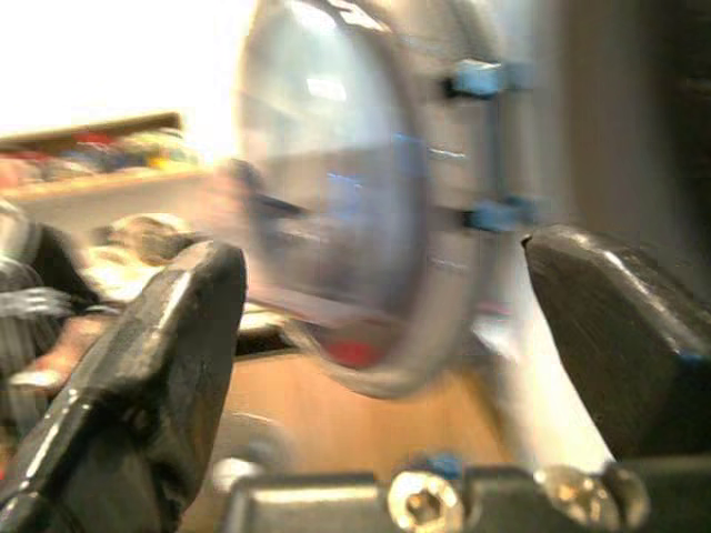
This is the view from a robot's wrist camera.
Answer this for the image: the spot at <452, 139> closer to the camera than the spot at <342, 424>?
Yes
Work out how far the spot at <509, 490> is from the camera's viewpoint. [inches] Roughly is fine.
The distance between the lens and the spot at <509, 490> is 2 inches.
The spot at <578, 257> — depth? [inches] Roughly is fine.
The photo places the spot at <578, 257> at a depth of 3 inches.
